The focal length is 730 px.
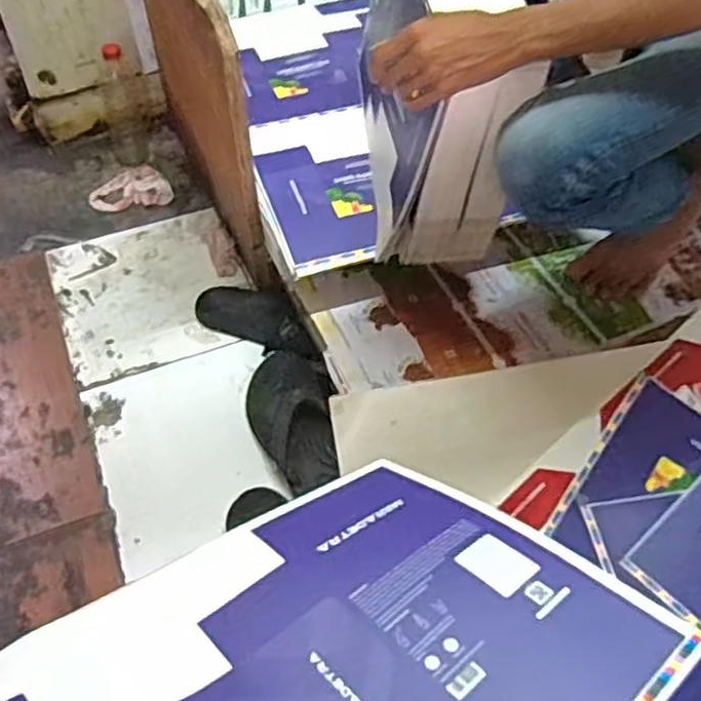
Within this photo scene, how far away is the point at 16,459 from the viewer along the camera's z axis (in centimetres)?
95.9

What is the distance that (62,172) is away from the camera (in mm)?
1303

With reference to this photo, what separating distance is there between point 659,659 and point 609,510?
0.471 meters

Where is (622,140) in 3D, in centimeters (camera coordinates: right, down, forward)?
(26.4, -20.7, 73.5)

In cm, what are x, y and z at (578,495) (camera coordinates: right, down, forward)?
(27.8, 17.7, 93.2)

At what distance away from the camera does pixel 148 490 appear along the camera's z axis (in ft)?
3.106

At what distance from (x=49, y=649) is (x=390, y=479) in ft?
0.964

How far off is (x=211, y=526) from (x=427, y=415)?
304 millimetres

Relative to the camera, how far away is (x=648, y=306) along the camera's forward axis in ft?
3.401

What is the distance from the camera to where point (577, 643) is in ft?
1.581

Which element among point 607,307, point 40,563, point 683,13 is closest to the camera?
point 683,13

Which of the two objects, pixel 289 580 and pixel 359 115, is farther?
pixel 359 115

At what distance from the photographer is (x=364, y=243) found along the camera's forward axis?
977mm

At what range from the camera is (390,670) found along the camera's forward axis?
0.470m

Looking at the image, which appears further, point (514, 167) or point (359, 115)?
point (359, 115)

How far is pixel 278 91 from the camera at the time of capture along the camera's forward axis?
116.6 cm

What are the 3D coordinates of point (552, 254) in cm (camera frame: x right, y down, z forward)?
(29.1, -14.1, 108.6)

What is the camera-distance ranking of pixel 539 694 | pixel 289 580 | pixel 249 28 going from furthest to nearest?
pixel 249 28 > pixel 289 580 > pixel 539 694

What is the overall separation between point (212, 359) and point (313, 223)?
25.1 centimetres

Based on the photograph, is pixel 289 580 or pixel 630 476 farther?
pixel 630 476

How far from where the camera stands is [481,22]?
2.292 ft

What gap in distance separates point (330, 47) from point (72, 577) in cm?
93.7

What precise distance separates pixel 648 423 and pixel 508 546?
1.676 ft
